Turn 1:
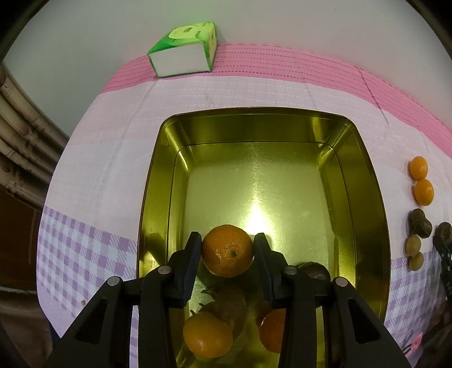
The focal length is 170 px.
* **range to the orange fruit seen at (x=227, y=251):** 11.1 centimetres.
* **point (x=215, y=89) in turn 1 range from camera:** 21.1 centimetres.
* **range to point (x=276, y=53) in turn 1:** 24.3 centimetres.
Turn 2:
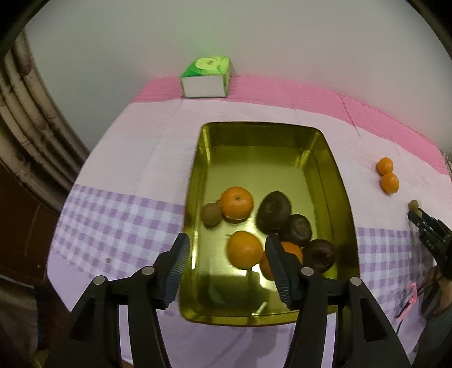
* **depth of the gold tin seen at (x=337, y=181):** 17.9 centimetres.
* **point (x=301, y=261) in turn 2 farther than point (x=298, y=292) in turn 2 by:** 8.8 centimetres.
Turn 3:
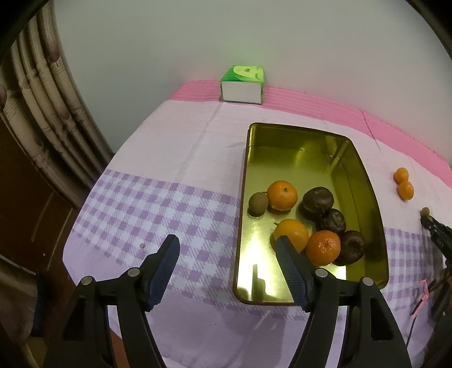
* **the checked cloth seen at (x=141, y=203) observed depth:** 22.8 centimetres.
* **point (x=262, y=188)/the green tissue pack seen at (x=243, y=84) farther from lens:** The green tissue pack seen at (x=243, y=84).
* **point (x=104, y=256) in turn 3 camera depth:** 18.5 centimetres.
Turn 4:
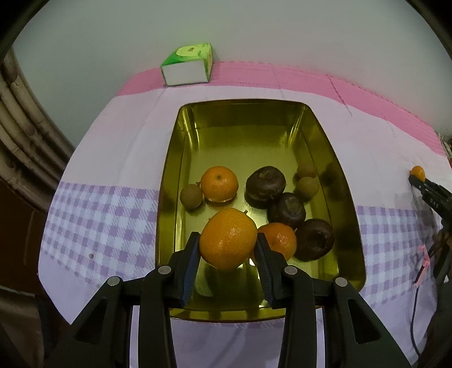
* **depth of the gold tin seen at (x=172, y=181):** 17.0 centimetres.
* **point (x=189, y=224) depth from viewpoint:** 17.8 centimetres.
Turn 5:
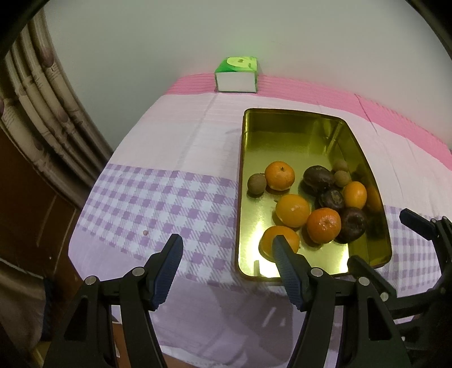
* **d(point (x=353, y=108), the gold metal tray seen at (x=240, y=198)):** 41.7 centimetres.
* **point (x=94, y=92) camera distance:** 54.1 centimetres.
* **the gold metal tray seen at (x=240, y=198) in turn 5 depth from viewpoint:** 16.6 centimetres.
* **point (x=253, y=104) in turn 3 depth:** 36.5 centimetres.
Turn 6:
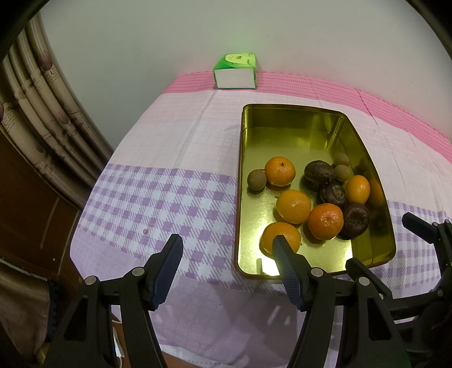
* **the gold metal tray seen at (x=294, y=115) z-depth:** 24.5 centimetres.
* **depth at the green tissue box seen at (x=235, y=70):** 31.8 centimetres.
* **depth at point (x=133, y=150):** 28.8 centimetres.
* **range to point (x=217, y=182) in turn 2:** 23.0 centimetres.
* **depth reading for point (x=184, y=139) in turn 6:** 28.2 centimetres.
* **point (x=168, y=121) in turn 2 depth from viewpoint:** 30.4 centimetres.
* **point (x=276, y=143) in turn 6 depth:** 25.3 centimetres.
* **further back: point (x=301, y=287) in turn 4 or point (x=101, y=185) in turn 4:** Point (x=101, y=185) in turn 4.
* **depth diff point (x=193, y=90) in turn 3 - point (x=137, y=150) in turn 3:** 12.9 centimetres.
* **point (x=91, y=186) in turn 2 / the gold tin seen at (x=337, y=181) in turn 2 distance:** 37.6 centimetres.
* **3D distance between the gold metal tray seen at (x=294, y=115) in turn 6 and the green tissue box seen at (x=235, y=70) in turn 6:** 18.8 centimetres.
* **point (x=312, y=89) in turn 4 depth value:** 30.1 centimetres.
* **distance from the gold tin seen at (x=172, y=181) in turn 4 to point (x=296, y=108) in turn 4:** 18.5 centimetres.
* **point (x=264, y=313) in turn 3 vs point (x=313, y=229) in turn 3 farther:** Point (x=313, y=229) in turn 3.
